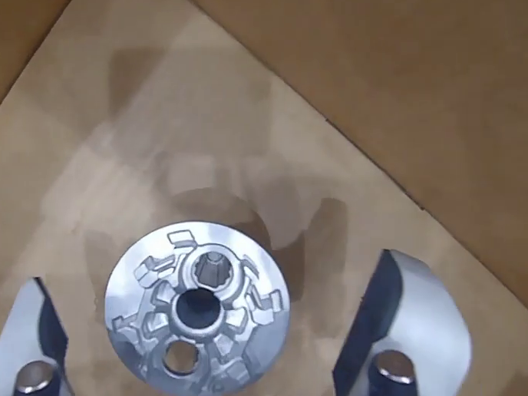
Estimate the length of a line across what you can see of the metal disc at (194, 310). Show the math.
True span ~ 6.0 cm
Endpoints: (105, 310), (288, 310)
Apparent span = 288 - 105 = 183 px
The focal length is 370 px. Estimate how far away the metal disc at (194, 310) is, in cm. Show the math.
Depth = focal length * true span / apparent span = 370 * 6.0 / 183 = 12.1 cm
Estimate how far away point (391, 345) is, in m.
0.084
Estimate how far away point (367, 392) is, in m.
0.079
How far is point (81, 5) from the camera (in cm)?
15.5
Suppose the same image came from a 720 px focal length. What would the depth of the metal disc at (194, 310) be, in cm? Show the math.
Depth = focal length * true span / apparent span = 720 * 6.0 / 183 = 23.6 cm
